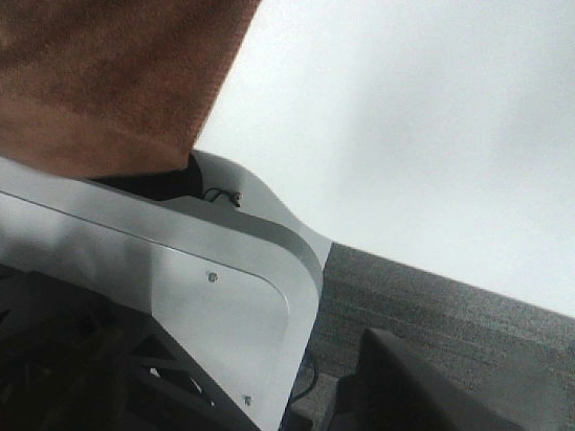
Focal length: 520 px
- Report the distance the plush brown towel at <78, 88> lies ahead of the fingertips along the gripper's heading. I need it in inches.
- In the gripper's forward direction, the gap from the tips to the plush brown towel at <78, 88> measures 6.1 in.
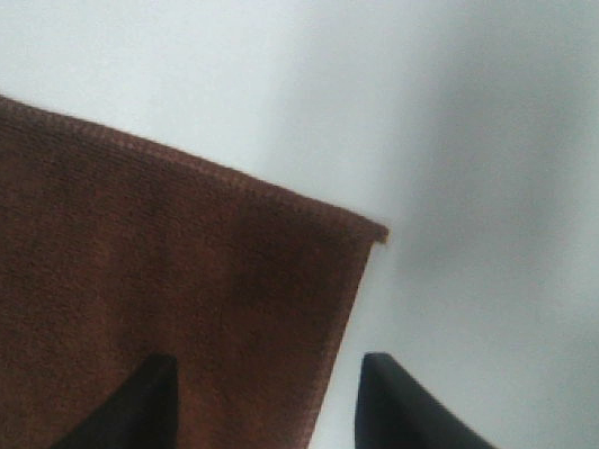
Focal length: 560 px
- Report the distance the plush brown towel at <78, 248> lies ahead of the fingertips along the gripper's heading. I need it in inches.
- In the gripper's forward direction, the gap from the tips to the plush brown towel at <78, 248> measures 2.3 in.
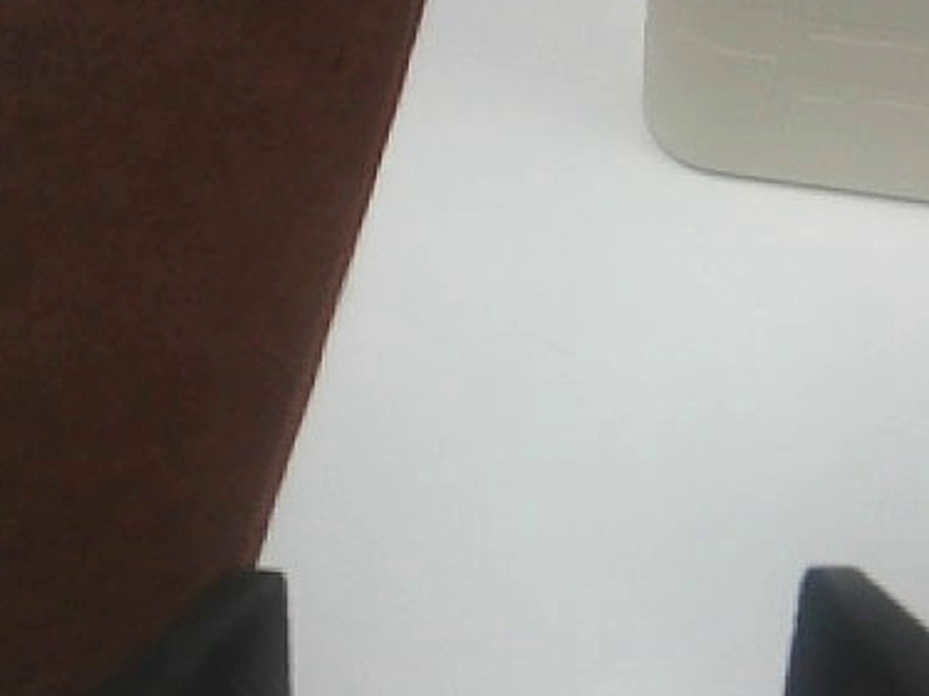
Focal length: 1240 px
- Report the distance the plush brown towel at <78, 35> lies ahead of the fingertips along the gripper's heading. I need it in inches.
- In the gripper's forward direction, the gap from the tips to the plush brown towel at <78, 35> measures 16.0 in.
